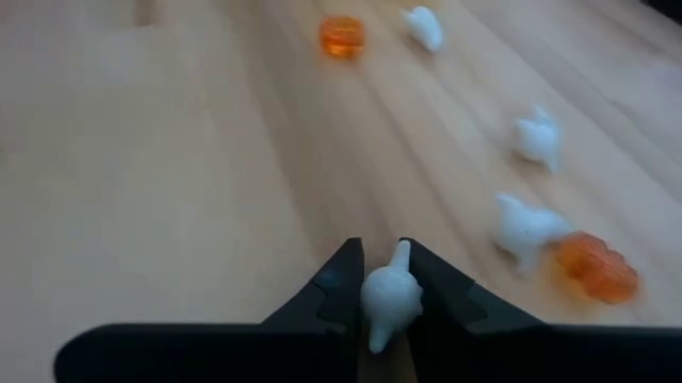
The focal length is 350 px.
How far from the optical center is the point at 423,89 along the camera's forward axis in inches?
6.45

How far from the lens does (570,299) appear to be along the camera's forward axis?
11.3 cm

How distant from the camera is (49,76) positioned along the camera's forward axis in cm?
14.7

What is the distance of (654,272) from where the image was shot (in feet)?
0.398

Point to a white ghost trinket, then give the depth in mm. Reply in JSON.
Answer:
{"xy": [388, 301], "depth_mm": 79}

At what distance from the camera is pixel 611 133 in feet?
0.523

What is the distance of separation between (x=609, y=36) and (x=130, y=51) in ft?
0.873

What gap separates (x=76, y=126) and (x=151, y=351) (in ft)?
0.445

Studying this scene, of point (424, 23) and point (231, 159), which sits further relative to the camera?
point (424, 23)

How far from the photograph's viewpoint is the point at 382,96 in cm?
15.9

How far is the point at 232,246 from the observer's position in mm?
112

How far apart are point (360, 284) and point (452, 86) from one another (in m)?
0.123

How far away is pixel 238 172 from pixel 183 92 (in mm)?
51

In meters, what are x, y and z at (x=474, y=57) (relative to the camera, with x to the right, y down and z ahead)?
(0.069, -0.072, 0.182)

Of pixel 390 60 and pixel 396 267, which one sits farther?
pixel 390 60

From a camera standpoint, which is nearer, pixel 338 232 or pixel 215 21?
pixel 338 232

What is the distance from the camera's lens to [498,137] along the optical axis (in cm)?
15.1

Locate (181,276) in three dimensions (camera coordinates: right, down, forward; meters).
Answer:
(-0.050, 0.026, 0.105)
